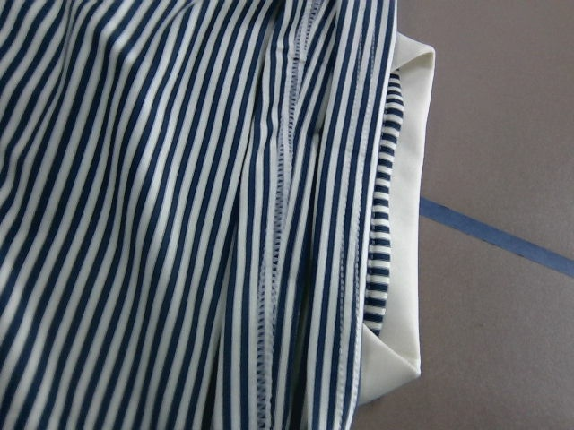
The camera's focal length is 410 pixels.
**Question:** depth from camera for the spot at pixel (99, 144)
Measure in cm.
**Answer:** 16.4

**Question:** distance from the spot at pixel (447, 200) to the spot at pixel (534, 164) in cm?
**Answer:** 7.2

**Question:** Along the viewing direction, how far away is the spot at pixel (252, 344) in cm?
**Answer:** 15.6

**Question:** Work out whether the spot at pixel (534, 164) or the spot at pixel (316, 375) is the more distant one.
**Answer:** spot at pixel (534, 164)

